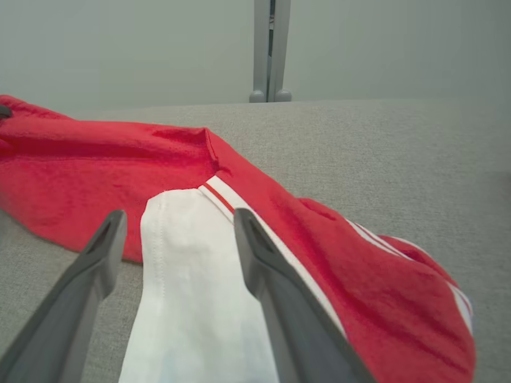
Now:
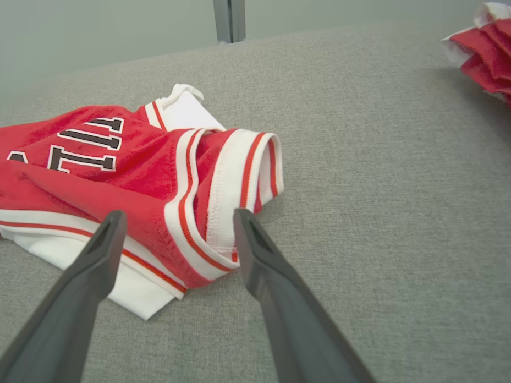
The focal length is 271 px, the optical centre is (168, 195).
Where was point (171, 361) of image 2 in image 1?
out of view
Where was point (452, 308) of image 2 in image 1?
out of view
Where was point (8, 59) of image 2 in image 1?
[44, 81]
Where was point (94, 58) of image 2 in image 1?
[128, 90]
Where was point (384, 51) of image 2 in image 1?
[449, 142]
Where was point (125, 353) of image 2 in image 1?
out of view
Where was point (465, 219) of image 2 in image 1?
out of view
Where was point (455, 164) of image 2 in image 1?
out of view
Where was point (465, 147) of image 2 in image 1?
out of view
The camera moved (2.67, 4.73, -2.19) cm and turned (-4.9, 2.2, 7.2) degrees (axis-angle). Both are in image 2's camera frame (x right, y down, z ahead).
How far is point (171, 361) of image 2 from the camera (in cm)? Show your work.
In image 1: out of view, so can't triangulate
Depth ≈ 15.7 cm
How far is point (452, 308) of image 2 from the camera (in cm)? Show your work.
In image 1: out of view, so can't triangulate
Depth ≈ 13.4 cm
